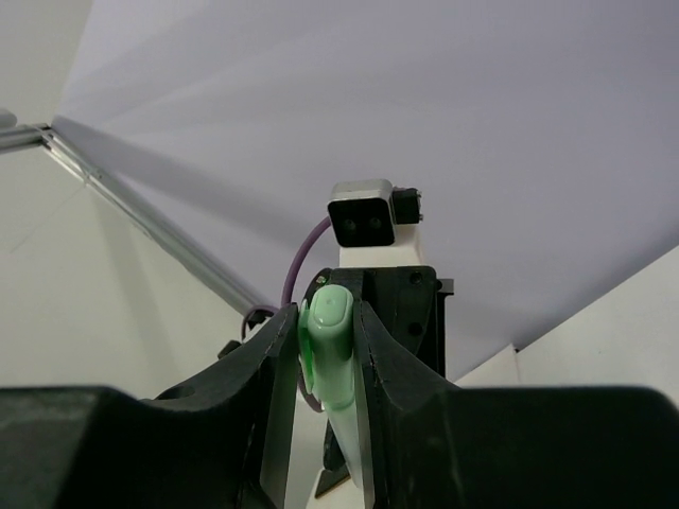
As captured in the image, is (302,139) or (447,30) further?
(302,139)

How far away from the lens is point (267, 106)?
67.0cm

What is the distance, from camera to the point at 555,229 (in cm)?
63.0

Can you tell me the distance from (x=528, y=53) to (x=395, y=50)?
0.175 meters

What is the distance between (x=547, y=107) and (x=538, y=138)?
41 mm

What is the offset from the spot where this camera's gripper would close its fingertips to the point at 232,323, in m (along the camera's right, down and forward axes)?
(-0.219, 0.118, 0.718)

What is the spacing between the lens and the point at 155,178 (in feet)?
2.636

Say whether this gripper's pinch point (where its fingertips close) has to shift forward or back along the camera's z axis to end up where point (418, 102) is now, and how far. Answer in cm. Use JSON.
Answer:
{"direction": "forward", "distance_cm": 45.5}

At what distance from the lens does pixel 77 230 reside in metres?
0.899

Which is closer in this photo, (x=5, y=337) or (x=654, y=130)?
(x=654, y=130)

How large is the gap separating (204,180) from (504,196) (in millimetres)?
520

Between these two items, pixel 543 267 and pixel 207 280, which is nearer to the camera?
pixel 543 267

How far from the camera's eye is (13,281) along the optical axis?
999 millimetres

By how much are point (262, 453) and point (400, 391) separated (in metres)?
0.031

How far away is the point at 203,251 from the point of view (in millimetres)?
840

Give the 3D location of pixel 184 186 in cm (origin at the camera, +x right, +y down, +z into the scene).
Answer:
(-29.8, -13.5, 79.0)

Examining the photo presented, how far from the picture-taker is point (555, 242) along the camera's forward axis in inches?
25.11

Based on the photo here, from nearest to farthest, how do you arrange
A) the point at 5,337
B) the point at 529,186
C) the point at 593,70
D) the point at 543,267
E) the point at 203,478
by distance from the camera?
1. the point at 203,478
2. the point at 593,70
3. the point at 529,186
4. the point at 543,267
5. the point at 5,337

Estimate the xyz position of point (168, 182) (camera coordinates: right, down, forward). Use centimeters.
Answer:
(-33.2, -14.3, 80.0)

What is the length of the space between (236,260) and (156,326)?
0.289 m

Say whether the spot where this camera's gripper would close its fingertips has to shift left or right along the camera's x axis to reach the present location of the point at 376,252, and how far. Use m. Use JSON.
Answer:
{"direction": "right", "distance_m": 0.028}

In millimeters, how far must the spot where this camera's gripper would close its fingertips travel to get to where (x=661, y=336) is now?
497

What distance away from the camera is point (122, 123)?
2.529 feet

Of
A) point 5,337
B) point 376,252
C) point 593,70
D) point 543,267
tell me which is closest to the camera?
point 376,252

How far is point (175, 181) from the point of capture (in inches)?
31.21

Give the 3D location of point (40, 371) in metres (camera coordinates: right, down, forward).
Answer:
(-0.809, 0.307, 1.115)

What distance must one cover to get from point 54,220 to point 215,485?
1.042 m
